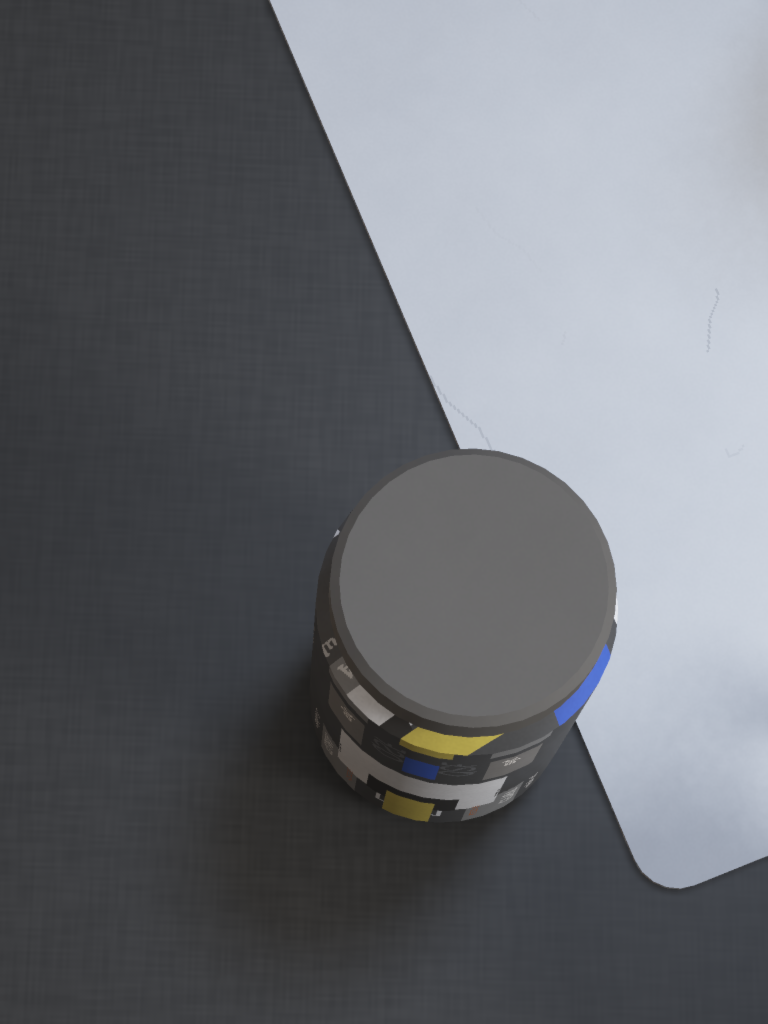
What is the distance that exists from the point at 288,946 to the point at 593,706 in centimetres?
10.0

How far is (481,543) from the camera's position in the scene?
0.532 metres

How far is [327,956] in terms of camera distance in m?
0.629

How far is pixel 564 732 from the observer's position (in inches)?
22.44

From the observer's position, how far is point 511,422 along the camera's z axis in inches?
26.28

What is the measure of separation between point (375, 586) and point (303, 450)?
0.142 m

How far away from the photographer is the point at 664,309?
67.8 cm

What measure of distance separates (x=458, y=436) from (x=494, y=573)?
0.458 ft

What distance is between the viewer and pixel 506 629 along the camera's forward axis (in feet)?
1.729

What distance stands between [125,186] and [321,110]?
58mm

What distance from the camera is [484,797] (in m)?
0.601

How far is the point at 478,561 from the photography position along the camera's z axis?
531mm

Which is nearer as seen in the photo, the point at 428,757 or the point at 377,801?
the point at 428,757

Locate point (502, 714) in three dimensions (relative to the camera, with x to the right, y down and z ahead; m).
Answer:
(0.025, 0.042, 0.522)

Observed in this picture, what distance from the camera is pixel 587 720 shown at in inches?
25.45

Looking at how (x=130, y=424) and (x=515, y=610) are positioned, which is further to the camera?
(x=130, y=424)

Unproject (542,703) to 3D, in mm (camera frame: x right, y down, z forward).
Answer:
(33, 40, 524)

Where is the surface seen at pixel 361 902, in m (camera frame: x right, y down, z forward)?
(-0.006, 0.099, 0.633)

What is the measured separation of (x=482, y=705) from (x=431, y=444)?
0.156 meters

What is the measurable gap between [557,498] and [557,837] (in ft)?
0.445
